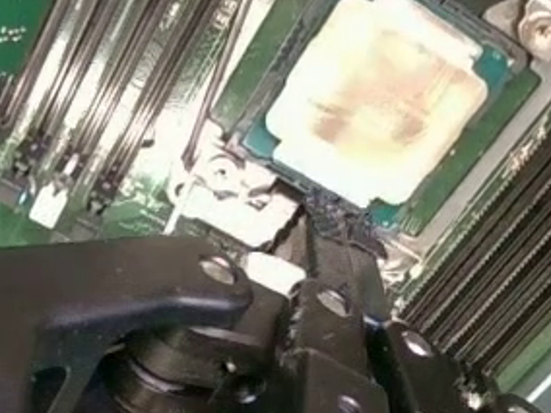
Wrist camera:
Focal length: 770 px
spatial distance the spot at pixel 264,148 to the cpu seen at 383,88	33 mm
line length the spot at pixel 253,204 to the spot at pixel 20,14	72 mm
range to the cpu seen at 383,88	187 mm
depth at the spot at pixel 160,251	112 mm
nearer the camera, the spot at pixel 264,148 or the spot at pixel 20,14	the spot at pixel 20,14
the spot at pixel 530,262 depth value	215 mm
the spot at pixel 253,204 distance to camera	203 mm
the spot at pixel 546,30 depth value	184 mm
